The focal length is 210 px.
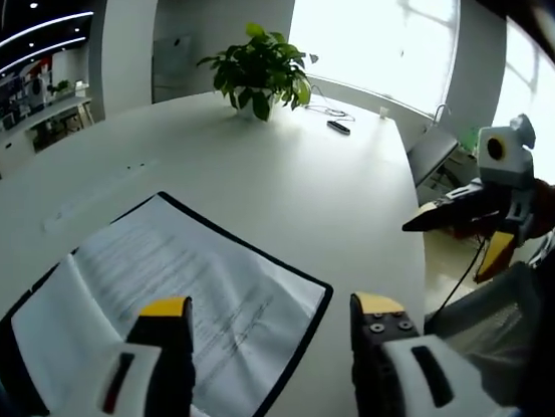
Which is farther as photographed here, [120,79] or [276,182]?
[120,79]

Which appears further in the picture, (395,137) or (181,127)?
(395,137)

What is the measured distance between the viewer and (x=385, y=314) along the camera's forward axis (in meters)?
0.079

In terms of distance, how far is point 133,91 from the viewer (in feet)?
6.322

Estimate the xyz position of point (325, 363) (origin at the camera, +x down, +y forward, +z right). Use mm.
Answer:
(159, 170, 51)

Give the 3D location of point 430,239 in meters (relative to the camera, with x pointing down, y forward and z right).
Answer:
(0.288, 1.508, 1.356)

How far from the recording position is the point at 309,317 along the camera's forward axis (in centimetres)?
19.6

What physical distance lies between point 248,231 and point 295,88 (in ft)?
2.074

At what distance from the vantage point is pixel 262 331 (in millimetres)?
182

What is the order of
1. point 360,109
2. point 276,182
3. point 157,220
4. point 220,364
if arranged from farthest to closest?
point 360,109 > point 276,182 > point 157,220 > point 220,364

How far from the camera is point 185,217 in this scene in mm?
294

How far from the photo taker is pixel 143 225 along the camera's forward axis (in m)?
0.263

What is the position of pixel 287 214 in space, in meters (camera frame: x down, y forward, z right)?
(0.010, 0.345, 0.016)

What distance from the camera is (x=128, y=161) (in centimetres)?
40.5

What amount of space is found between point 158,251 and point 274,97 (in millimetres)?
649

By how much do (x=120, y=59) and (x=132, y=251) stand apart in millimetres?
2726

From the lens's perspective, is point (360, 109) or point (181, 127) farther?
point (360, 109)

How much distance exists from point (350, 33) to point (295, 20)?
24.82 inches

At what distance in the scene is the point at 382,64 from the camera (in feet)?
5.251

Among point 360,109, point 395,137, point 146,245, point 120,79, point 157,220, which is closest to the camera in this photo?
point 146,245

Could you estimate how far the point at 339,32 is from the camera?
156.9 centimetres

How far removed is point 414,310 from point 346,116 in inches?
43.83

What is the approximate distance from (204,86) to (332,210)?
285.2 centimetres
